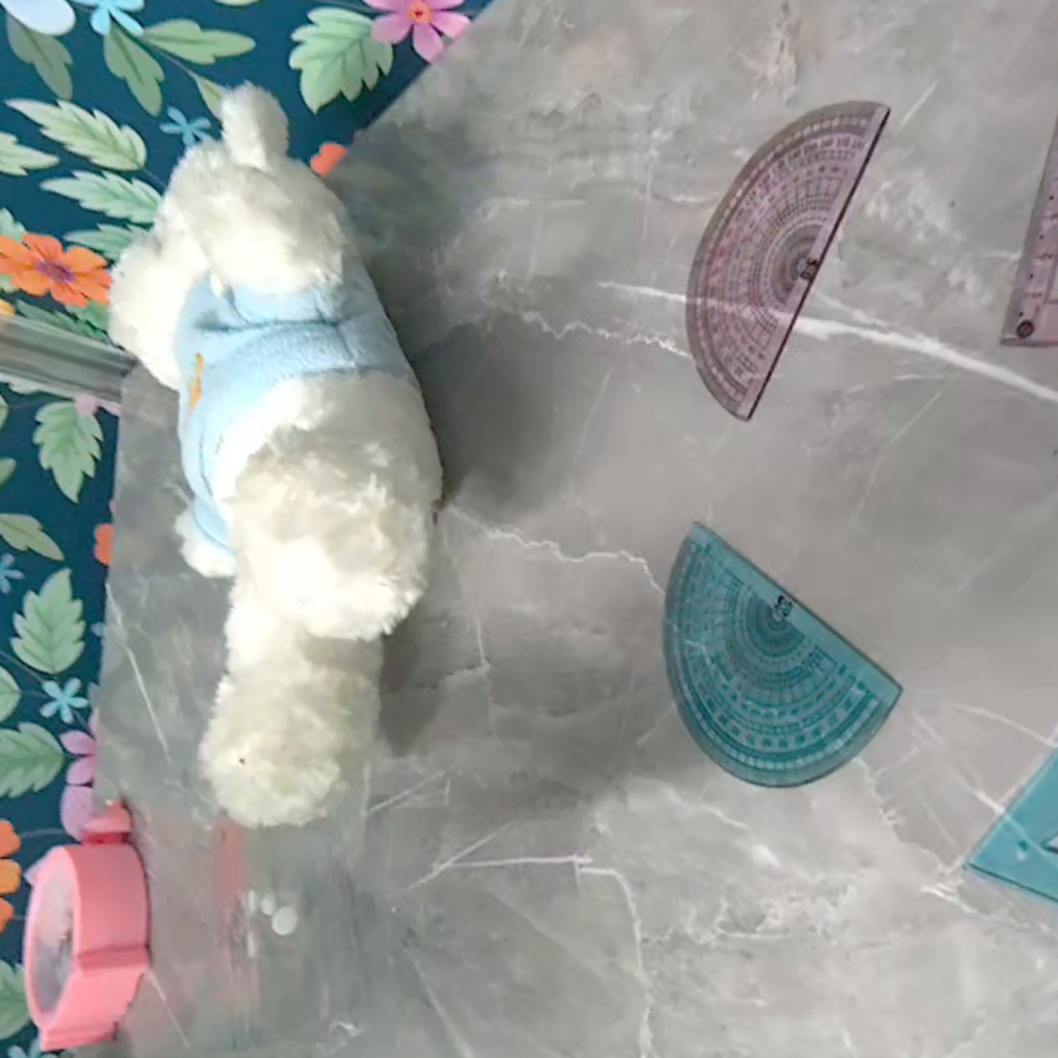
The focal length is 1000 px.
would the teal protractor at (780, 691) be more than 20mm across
yes
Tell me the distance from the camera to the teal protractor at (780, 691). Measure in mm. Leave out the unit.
312
